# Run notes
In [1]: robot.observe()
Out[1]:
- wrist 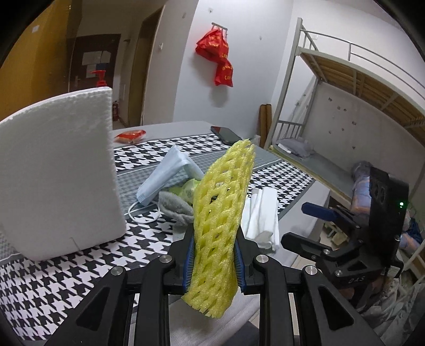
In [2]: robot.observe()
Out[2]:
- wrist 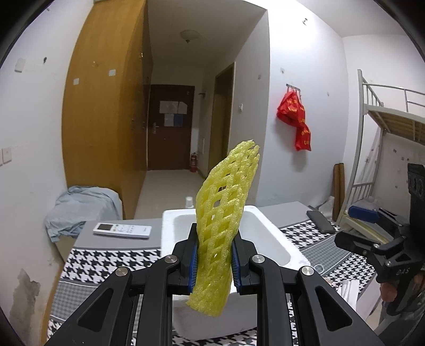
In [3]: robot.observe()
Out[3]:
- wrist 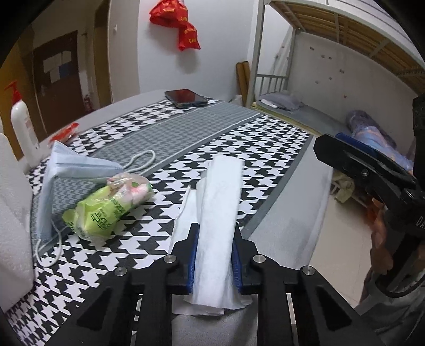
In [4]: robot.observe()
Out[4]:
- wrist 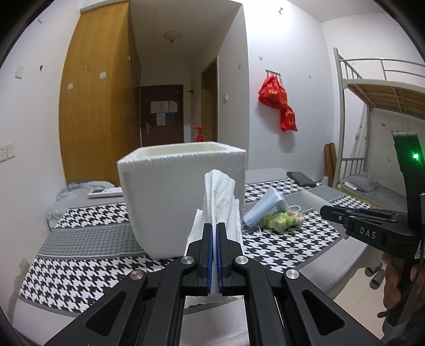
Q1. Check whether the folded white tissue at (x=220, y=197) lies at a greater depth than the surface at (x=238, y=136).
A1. No.

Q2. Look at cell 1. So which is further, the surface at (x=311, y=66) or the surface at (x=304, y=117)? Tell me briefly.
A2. The surface at (x=304, y=117).

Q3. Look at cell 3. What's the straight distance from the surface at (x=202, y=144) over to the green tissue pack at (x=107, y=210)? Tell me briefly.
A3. 16.1 centimeters or so.

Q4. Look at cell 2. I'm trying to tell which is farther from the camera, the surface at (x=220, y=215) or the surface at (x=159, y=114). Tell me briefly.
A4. My answer is the surface at (x=159, y=114).

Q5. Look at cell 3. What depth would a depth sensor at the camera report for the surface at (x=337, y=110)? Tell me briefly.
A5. It's roughly 139.5 centimeters from the lens.

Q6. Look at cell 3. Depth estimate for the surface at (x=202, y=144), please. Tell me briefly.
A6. Roughly 22.9 centimeters from the viewpoint.

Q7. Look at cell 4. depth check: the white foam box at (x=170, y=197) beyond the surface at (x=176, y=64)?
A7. No.

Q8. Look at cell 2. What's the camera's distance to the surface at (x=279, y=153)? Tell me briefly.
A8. Roughly 148.5 centimeters.

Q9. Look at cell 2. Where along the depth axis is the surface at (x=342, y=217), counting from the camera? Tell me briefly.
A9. It's about 119.1 centimeters away.

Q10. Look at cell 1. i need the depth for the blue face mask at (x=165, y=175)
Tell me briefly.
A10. The camera is 21.1 centimeters from the blue face mask at (x=165, y=175).

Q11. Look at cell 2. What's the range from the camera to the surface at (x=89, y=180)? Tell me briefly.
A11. It's roughly 113.1 centimeters from the lens.

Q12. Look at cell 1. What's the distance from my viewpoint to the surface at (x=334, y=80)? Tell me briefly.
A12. 121.4 centimeters or so.

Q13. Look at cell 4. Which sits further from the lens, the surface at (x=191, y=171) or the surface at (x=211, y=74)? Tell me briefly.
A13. The surface at (x=211, y=74) is farther.

